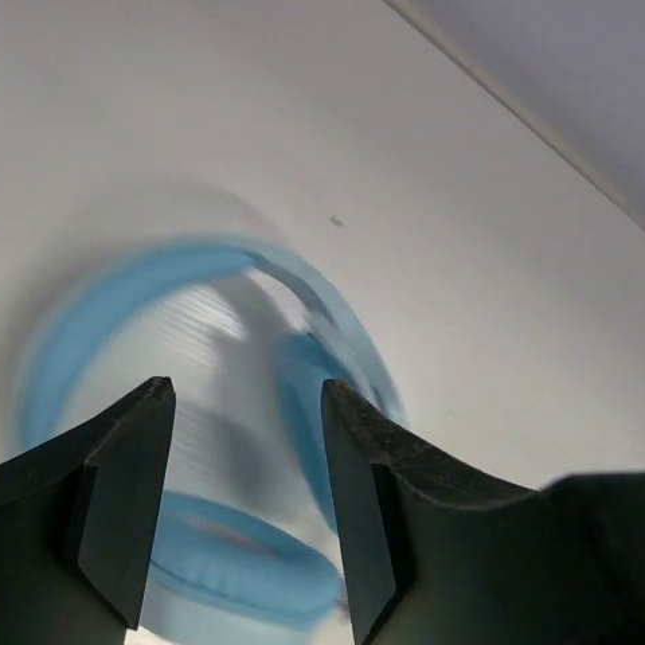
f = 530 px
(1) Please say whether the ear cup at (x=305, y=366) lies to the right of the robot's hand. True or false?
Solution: True.
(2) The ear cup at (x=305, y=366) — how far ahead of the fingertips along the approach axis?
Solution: 11.0 centimeters along the approach axis.
